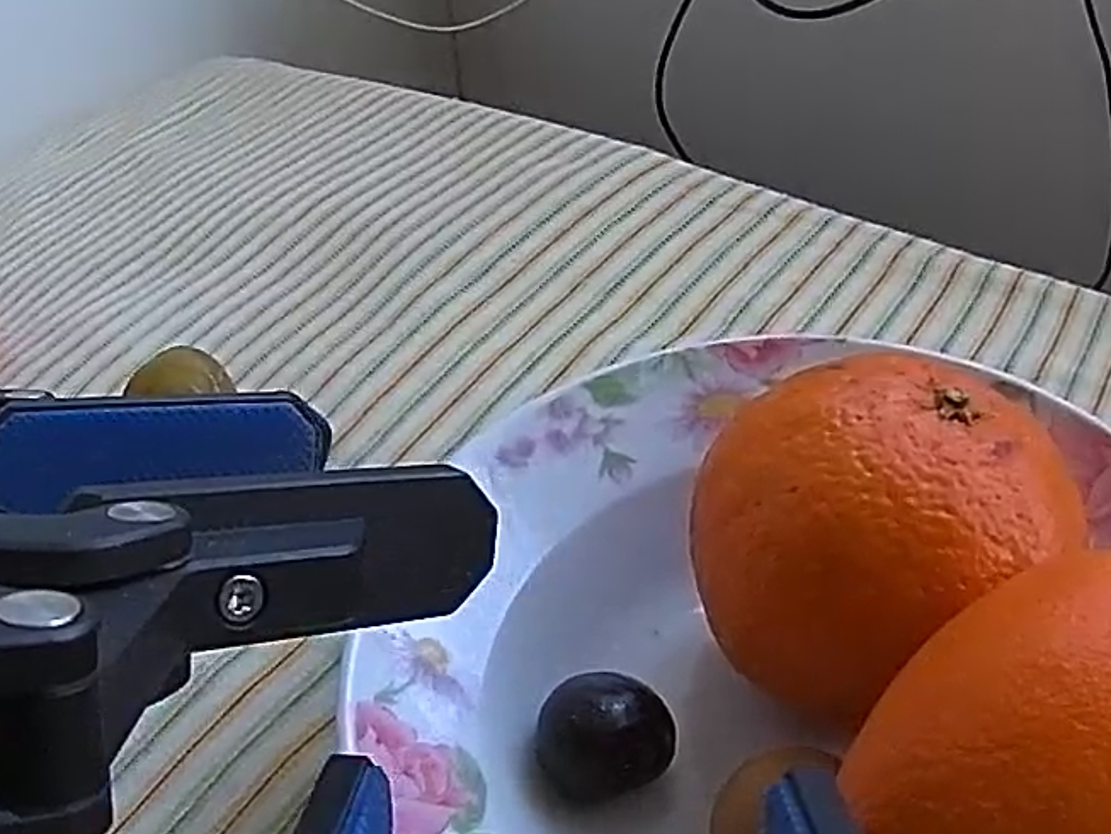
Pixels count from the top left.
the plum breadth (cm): 2.5
